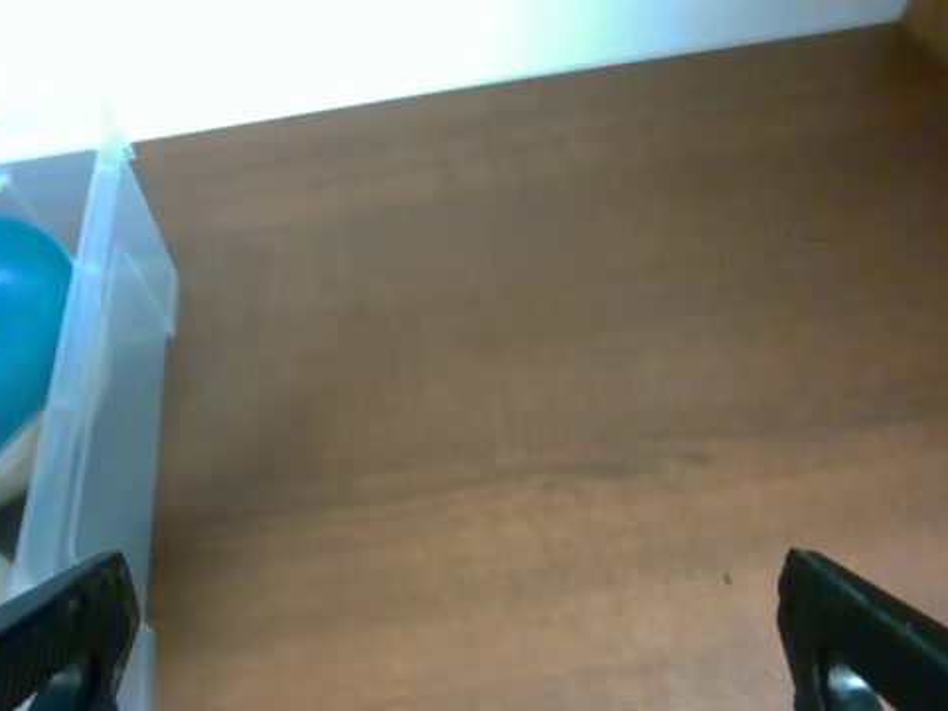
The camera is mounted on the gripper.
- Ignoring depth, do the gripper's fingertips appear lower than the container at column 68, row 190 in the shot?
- Yes.
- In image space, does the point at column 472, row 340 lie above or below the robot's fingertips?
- Above.
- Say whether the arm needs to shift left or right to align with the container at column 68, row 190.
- Left.
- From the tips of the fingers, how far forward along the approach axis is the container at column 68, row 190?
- 354 millimetres.
